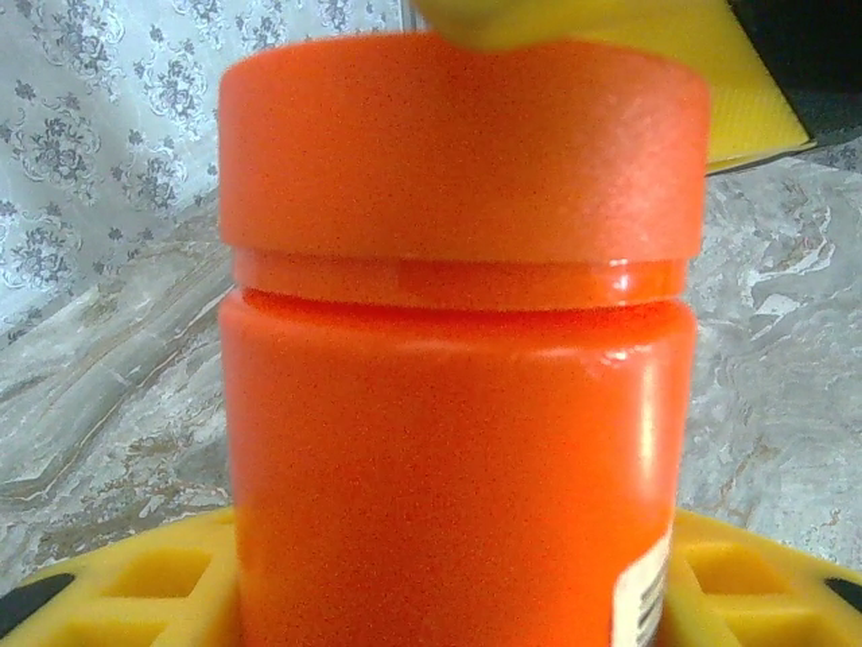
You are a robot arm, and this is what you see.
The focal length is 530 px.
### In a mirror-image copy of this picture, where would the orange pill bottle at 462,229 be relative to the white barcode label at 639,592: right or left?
right

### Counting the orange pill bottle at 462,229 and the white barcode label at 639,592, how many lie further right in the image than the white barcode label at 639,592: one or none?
none

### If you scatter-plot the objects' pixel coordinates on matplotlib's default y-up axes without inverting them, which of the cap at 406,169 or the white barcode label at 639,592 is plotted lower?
the cap

